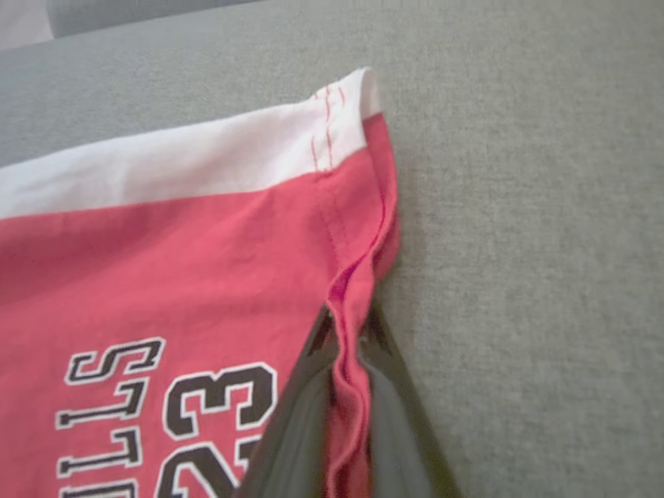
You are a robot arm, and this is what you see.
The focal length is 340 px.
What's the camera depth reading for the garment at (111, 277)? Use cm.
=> 11.3 cm.
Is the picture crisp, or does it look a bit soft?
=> The picture looks a bit soft and hazy rather than crisp.
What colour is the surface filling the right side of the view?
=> The surface on the right is grey.
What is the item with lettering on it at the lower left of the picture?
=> a sports-style garment
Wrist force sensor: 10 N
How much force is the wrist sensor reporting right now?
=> The wrist force sensor is reporting 10 N.
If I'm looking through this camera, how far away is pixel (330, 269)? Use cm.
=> 10.0 cm.
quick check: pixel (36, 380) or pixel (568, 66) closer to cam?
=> Pixel (36, 380).
